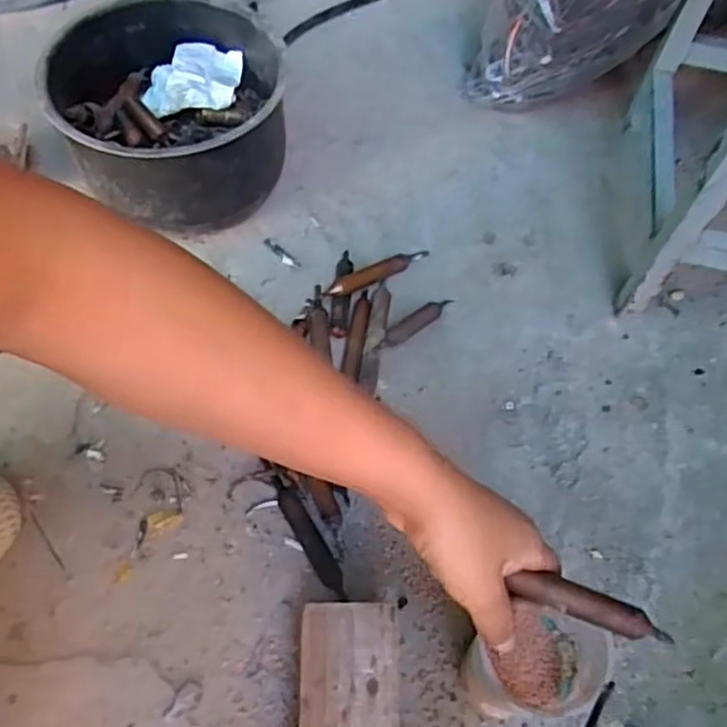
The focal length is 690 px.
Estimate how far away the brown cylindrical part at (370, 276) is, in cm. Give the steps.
Edges: (325, 295), (427, 250)
Physical size ≈ 11.6 cm
Apparent size = √((427 - 325)² + (295 - 250)²) = 111 px
Depth = focal length · physical size / apparent size = 690 · 11.6 / 111 = 72.1 cm
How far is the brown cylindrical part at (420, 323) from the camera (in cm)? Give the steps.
Edges: (382, 345), (451, 299)
Physical size ≈ 8.5 cm
Apparent size = √((451 - 382)² + (345 - 299)²) = 83 px
Depth = focal length · physical size / apparent size = 690 · 8.5 / 83 = 70.7 cm
